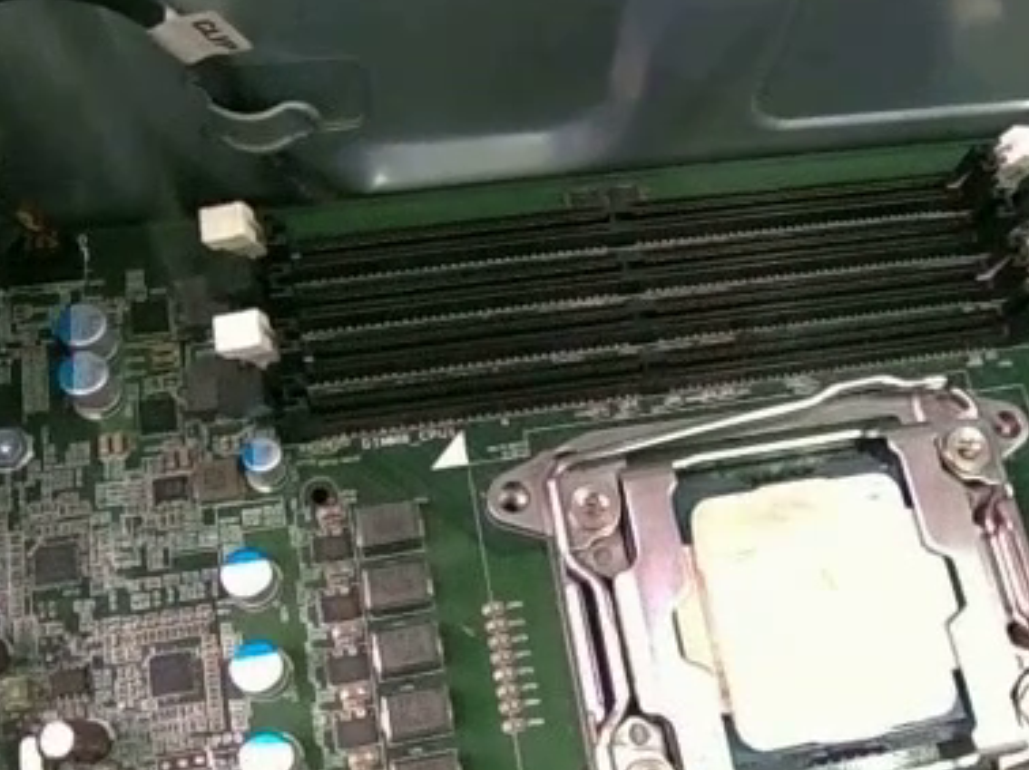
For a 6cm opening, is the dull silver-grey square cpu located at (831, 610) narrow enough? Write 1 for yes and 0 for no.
1
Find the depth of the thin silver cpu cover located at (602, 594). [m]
Maybe 0.179m.
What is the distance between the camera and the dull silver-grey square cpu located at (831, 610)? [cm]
The camera is 18.0cm from the dull silver-grey square cpu located at (831, 610).
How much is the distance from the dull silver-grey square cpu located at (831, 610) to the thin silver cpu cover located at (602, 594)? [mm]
38mm
